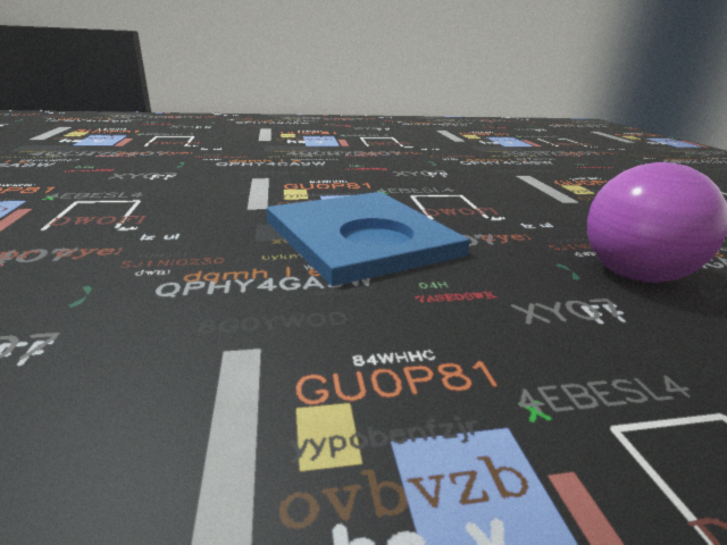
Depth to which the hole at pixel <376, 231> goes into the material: 0.007 m
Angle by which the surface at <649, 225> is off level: 77°
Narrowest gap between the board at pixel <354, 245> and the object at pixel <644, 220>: 0.068 m
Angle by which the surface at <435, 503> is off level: 0°
